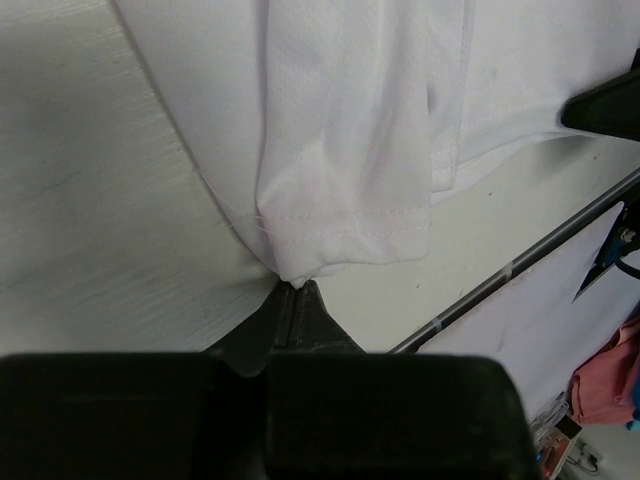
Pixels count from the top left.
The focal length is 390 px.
How far away does the surface at (411, 32) sit from the point where this was shot?

0.111 m

Taking 0.07 m as the threshold, is the surface at (171, 126) beyond it from the camera? (Y/N)

Y

Does the gap between the lens and the surface at (106, 112) exceed 0.068 m? (Y/N)

Y

How far into the scene is the surface at (423, 58), counting from the camera?

0.114 m

Distance of the surface at (534, 142) from the lens?

0.194 m

What's the range from the camera to the surface at (59, 340)?

0.110 m

